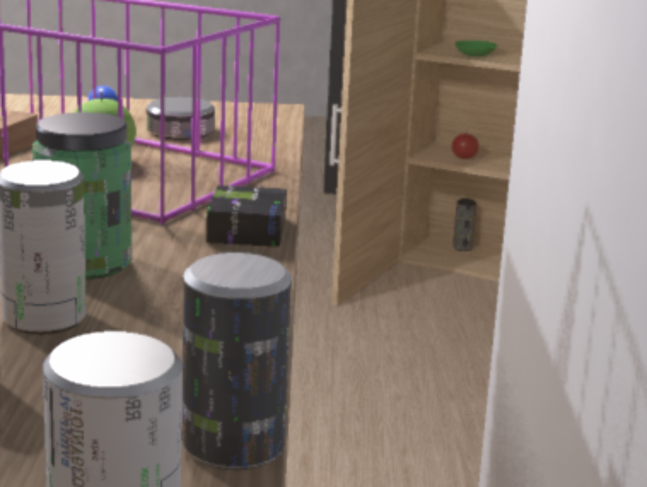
(1) What's the distance to the can seen at (41,246) from the camera position? Roughly is fine. Don't use digits.
Solution: ninety centimetres
(2) Report the point-to-point distance between the can seen at (41,246) and the surface at (173,383). Roughly is fine. Don't use digits.
Solution: thirty centimetres
(3) So how far away from us is the surface at (120,204) in this picture? Roughly is fine. Don't use digits.
Solution: one hundred two centimetres
(4) So how far away from us is the surface at (142,453) in this picture? Roughly is fine. Don't use digits.
Solution: sixty-three centimetres
